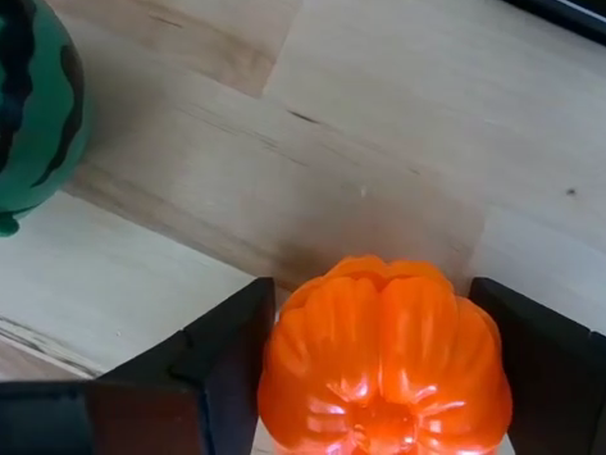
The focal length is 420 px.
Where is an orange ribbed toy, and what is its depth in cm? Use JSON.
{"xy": [384, 385], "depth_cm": 7.5}
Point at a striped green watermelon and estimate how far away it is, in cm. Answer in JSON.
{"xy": [9, 98], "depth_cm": 7.1}
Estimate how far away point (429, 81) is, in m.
0.103
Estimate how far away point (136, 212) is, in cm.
10.4
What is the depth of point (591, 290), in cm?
10.5
